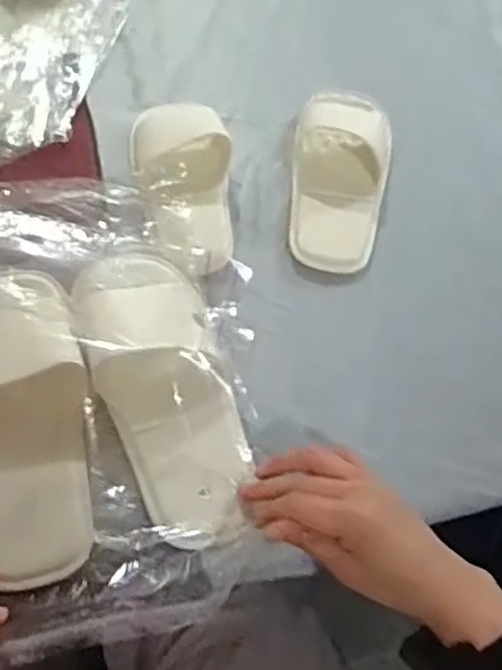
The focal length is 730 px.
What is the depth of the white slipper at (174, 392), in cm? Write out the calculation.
Edge pixels: (119, 249), (207, 534)
Real size parallel to the image plane ≈ 24.3 cm
Size in pixels = √((207 - 119)² + (534 - 249)²) = 298 px
Depth = focal length · real size / size in pixels = 730 · 24.3 / 298 = 59.5 cm
